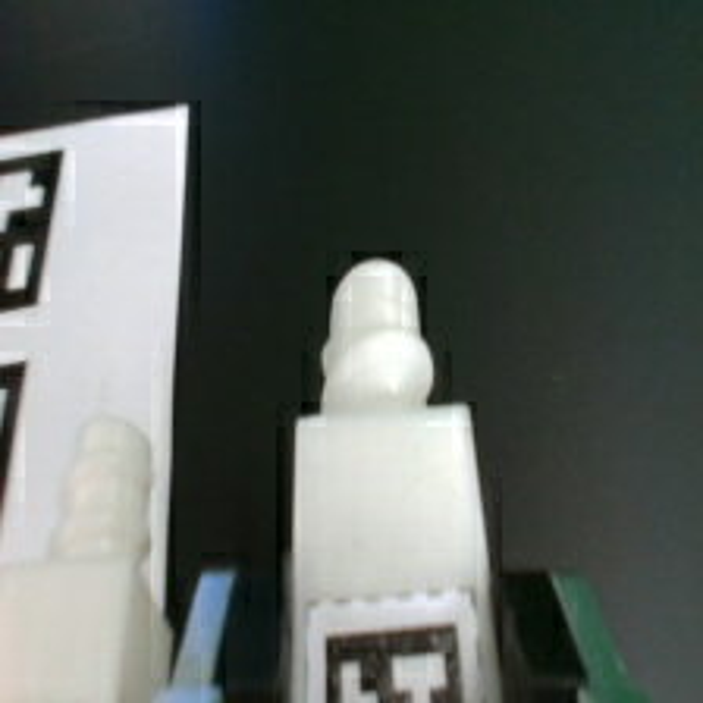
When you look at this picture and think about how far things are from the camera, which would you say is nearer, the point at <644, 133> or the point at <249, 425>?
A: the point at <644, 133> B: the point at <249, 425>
B
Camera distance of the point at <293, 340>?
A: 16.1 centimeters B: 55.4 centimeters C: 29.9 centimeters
A
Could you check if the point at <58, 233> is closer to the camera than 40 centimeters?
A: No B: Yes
B
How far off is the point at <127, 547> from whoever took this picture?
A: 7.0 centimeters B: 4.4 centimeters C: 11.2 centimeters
C
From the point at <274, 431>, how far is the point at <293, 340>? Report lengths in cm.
2.0 centimeters
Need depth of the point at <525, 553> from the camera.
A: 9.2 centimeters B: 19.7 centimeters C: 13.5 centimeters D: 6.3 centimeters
C
